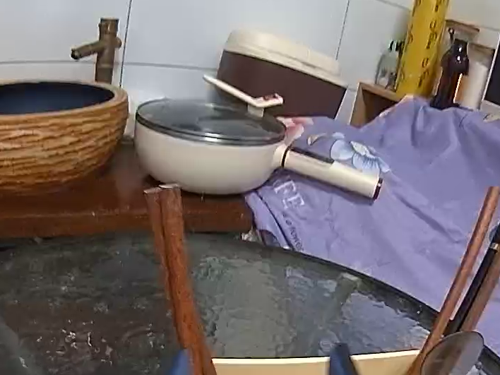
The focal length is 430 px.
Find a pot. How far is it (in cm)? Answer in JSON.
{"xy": [217, 149], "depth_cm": 68.9}
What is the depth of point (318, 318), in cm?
51.4
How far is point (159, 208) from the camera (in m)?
0.164
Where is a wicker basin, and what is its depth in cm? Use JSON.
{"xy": [16, 136], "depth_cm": 56.3}
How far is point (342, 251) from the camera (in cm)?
75.4
